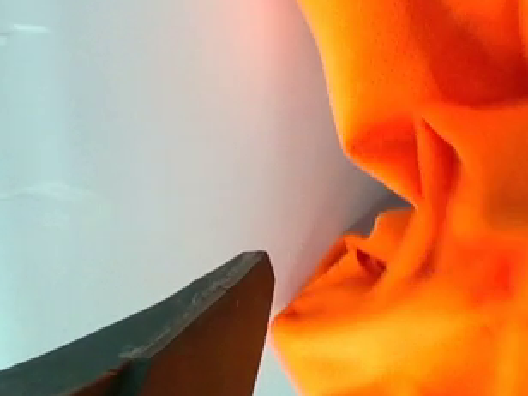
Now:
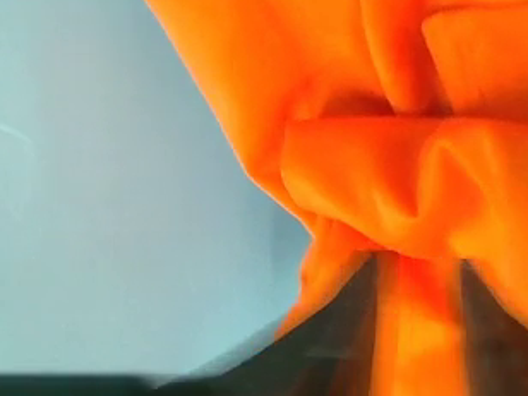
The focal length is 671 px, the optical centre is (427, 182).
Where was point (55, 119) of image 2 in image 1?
[134, 182]
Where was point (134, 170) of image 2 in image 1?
[230, 238]
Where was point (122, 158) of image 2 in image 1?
[216, 225]
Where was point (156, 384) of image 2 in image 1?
on the gripper
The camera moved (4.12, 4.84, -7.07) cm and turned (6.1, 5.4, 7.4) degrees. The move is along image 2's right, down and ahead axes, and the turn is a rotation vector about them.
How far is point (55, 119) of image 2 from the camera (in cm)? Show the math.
In image 1: (134, 182)
Lens distortion: small
Without the rotation = (134, 182) rotated by (-6.1, -5.4, -7.4) degrees = (60, 300)
Shift in y = 300 - 119 = 181 px
Pixels from centre = 300 - 182 = 118 px
Depth = (focal length * move down - pixels from centre * move ahead) / shift = (671 * 4.84 - 118 * (-7.07)) / 181 = (3247.64 - (-834.26)) / 181 = 4081.9 / 181 = 22.6 cm
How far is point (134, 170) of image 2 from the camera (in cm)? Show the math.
In image 1: (230, 238)
Lens distortion: small
Without the rotation = (230, 238) rotated by (-6.1, -5.4, -7.4) degrees = (169, 344)
Shift in y = 344 - 170 = 174 px
Pixels from centre = 344 - 182 = 162 px
Depth = (focal length * move down - pixels from centre * move ahead) / shift = (671 * 4.84 - 162 * (-7.07)) / 174 = (3247.64 - (-1145.34)) / 174 = 4392.98 / 174 = 25.2 cm
